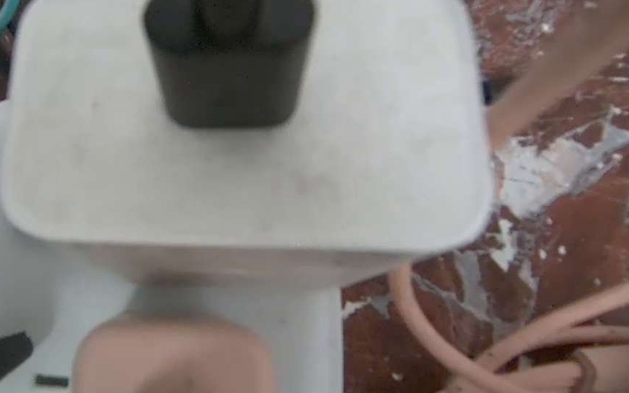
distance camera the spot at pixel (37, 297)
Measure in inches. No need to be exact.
4 in
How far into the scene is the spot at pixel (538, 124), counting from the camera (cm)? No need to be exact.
17 cm
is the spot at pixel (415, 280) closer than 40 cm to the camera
yes
